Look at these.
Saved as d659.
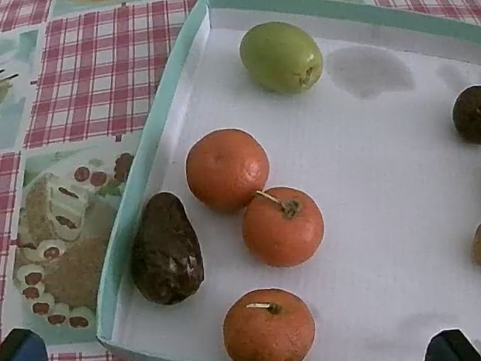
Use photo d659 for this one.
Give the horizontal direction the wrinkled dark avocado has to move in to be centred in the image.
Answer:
right
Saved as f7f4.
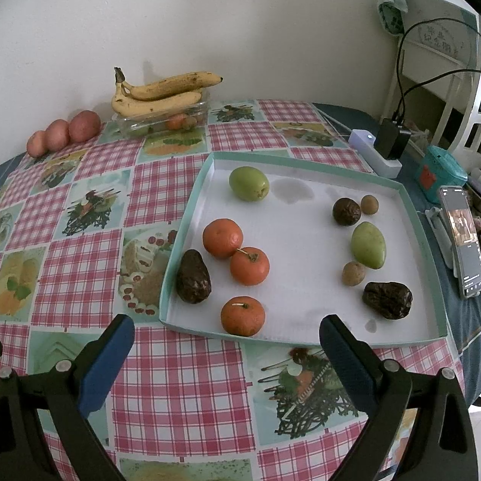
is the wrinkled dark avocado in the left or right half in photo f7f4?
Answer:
right
